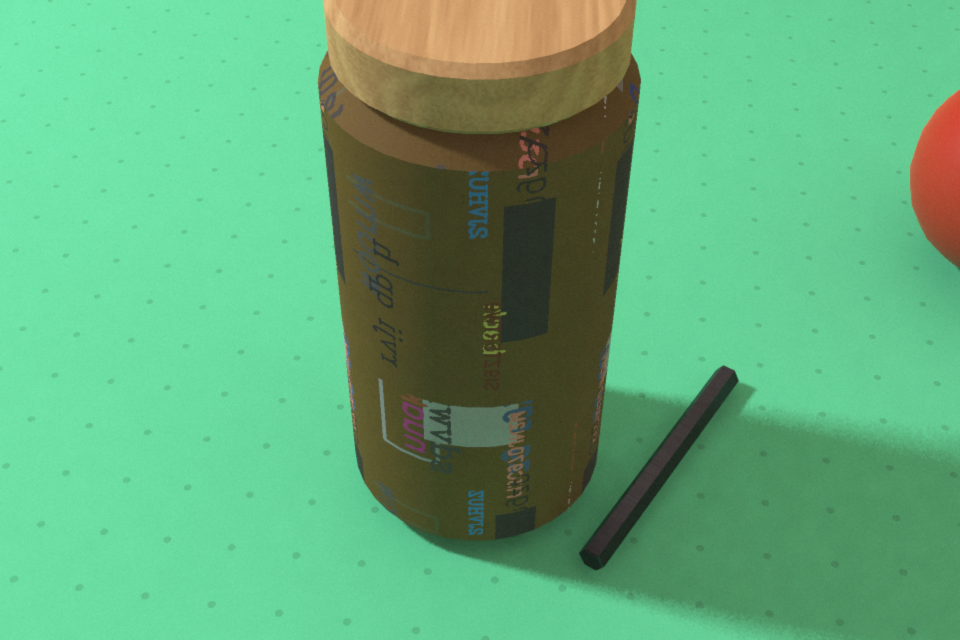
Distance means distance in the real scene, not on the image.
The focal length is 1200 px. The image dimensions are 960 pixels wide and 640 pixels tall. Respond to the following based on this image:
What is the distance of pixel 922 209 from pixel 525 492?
163 mm

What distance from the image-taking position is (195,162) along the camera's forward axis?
0.421 meters

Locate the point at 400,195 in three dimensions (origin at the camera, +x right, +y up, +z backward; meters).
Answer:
(-0.015, 0.024, -0.229)

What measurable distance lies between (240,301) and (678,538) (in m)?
0.152

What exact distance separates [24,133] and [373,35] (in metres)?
0.261

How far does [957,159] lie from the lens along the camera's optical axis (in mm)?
349

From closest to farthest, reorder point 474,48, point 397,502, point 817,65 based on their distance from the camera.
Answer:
1. point 474,48
2. point 397,502
3. point 817,65

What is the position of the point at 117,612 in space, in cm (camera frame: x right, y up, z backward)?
(-8.8, -7.1, -29.2)

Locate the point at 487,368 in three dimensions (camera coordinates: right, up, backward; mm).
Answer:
(2, -10, -257)

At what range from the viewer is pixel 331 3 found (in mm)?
225

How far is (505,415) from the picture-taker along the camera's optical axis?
269 millimetres

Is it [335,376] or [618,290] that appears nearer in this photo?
[335,376]

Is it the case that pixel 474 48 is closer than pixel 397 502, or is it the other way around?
pixel 474 48

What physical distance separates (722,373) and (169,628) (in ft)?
0.537

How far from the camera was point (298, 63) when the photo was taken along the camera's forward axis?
0.467 m

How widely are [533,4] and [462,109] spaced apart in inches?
1.06

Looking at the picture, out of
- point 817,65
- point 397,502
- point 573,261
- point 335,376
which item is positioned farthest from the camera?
point 817,65

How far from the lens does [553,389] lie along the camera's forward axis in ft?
0.882

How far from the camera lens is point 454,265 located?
9.33 inches

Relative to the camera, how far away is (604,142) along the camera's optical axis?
0.749 feet

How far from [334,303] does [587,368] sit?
12.0cm

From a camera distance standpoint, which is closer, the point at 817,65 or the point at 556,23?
the point at 556,23

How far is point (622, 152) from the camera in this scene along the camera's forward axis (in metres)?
0.238
